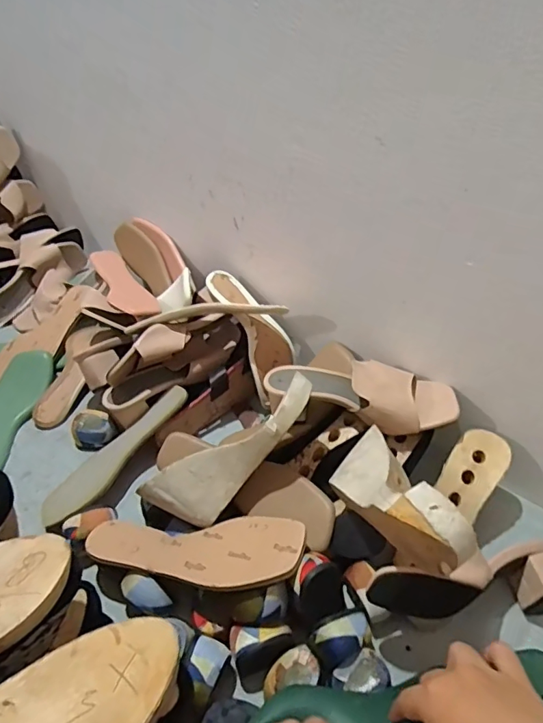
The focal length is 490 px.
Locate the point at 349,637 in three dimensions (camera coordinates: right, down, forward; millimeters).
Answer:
(76, 272, 486)

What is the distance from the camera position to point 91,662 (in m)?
0.323

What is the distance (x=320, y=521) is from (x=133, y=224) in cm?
59.8

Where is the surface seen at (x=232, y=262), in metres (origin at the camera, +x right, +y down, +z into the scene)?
(-0.061, -0.154, 0.768)

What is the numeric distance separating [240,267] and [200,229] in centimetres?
10.0

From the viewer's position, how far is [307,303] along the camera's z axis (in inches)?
28.34

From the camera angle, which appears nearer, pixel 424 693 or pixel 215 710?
pixel 424 693

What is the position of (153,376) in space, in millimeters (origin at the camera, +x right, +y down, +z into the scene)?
(-179, 22, 748)

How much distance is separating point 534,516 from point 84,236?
971mm

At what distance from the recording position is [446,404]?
0.603 meters

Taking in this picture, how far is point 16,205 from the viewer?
1018mm

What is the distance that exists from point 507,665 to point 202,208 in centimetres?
67.1

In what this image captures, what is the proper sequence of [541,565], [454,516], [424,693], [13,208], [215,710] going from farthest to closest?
[13,208], [541,565], [215,710], [454,516], [424,693]

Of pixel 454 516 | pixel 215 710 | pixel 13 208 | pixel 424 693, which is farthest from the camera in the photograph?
pixel 13 208

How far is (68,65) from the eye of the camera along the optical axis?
106.1cm

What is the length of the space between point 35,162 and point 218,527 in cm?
92.6

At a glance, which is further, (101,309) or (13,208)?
(13,208)

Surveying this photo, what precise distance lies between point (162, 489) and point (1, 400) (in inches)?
14.91

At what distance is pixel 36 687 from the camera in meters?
0.309

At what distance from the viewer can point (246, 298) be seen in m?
0.747

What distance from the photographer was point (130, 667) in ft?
1.040

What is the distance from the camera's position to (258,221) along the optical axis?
0.700 m

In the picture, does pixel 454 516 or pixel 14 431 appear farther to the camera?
pixel 14 431
